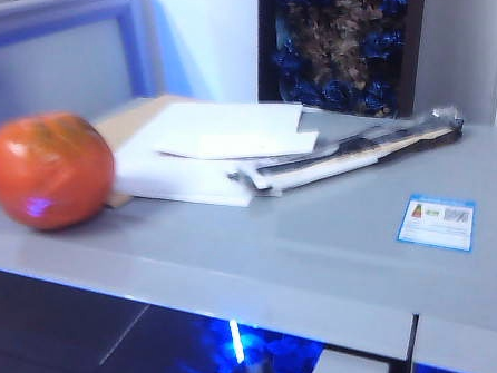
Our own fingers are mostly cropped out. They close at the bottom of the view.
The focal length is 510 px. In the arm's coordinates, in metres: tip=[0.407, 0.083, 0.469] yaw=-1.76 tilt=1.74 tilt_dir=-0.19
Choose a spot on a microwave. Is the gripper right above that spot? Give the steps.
Microwave: pixel (383, 238)
Where the gripper would land: below the picture
Gap right in the picture ~ 0.054 m
Gap up in the picture ~ 0.205 m
Picture right, in the arm's axes = (cos(yaw), sin(yaw)) = (cos(-1.76), sin(-1.76)) = (-0.188, -0.982)
Picture up, in the arm's axes = (-sin(yaw), cos(yaw)) = (0.982, -0.188)
Move = gap right * picture right + gap up * picture up = 0.054 * (-0.188, -0.982) + 0.205 * (0.982, -0.188) = (0.191, -0.092) m
New position = tip + move = (0.407, 0.083) + (0.191, -0.092) = (0.598, -0.009) m
Distance to move = sqrt(0.191**2 + (-0.092)**2) = 0.212 m
Lined up (within 0.02 m)? 0.212 >= 0.02, so no
